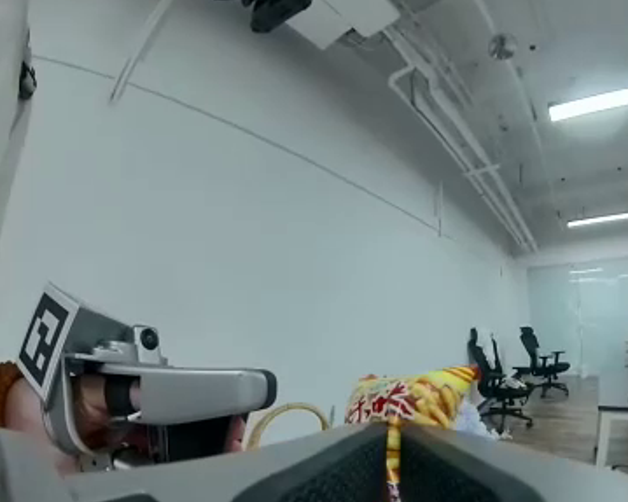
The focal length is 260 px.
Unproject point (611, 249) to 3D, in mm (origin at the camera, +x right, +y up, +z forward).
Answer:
(4812, 236, 2594)

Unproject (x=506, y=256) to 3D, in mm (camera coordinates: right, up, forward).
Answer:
(3231, -5, 3689)

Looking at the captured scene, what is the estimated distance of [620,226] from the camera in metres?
2.49

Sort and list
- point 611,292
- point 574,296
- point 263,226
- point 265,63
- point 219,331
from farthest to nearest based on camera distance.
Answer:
point 574,296 → point 611,292 → point 265,63 → point 263,226 → point 219,331

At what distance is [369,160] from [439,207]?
1.02 m

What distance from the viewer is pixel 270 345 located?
1.21m

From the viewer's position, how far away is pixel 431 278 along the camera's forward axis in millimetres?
2109

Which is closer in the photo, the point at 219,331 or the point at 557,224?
the point at 219,331

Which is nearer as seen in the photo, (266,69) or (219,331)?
(219,331)

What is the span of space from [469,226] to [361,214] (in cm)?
191.4

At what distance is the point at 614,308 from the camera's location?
2.36 meters

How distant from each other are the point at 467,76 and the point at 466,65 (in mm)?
125

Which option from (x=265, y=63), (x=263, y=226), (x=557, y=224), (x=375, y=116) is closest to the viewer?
(x=263, y=226)

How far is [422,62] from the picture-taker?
1459mm

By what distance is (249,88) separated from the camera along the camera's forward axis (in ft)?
4.53

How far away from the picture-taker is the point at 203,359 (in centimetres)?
103.3

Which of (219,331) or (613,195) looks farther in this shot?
(613,195)

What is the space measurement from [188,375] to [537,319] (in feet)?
17.74

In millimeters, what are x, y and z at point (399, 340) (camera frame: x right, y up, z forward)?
(593, -639, 1734)

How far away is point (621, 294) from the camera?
7.557 ft

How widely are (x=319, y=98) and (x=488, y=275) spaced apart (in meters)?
3.02

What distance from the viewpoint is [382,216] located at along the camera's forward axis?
185.1 centimetres

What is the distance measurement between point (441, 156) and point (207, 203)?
2.49 metres
